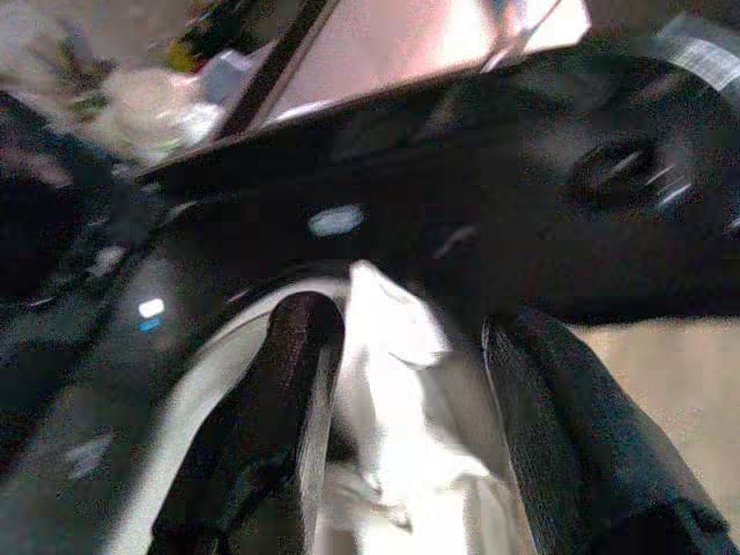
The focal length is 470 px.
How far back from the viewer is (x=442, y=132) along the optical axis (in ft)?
0.879

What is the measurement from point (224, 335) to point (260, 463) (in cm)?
39.6

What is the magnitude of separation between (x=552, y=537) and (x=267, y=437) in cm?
4.3

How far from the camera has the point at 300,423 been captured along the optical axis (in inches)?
2.56

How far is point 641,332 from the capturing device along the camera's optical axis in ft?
0.595

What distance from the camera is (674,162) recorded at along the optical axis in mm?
201

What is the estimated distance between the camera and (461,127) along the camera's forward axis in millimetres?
261

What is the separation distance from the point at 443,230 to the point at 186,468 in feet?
0.753

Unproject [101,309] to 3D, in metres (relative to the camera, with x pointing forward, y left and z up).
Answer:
(0.363, 0.210, -0.025)

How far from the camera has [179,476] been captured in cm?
6.2

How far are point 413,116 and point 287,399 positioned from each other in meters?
0.231

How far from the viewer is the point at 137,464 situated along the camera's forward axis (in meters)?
0.381

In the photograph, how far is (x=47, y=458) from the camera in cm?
32.9

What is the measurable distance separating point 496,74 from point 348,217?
5.29 inches

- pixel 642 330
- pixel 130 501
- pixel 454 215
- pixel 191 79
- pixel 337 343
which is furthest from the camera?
pixel 191 79

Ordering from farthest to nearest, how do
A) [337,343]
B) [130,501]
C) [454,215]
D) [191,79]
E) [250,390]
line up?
[191,79] → [130,501] → [454,215] → [337,343] → [250,390]

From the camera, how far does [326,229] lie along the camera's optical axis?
1.117ft

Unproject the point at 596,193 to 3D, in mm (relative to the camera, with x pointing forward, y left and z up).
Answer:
(221, -104, 39)

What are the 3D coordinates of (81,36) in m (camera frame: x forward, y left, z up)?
(0.993, 0.617, 0.507)

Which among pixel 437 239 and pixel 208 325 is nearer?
pixel 437 239

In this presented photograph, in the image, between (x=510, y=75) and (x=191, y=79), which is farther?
(x=191, y=79)

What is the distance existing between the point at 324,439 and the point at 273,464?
22 mm

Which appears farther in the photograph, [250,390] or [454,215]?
[454,215]
